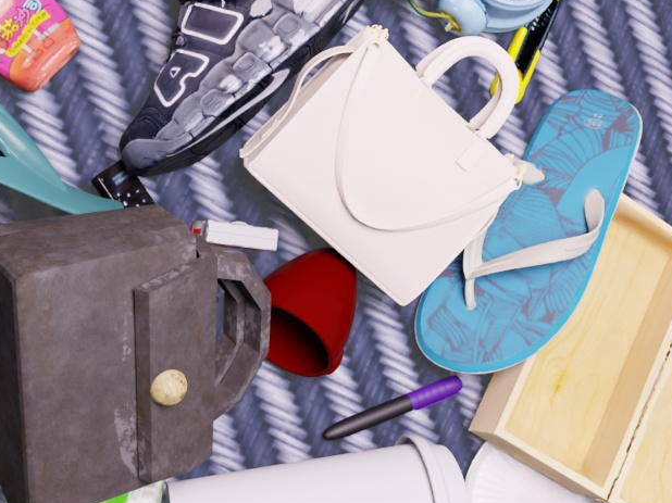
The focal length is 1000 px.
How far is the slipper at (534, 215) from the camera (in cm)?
84.4
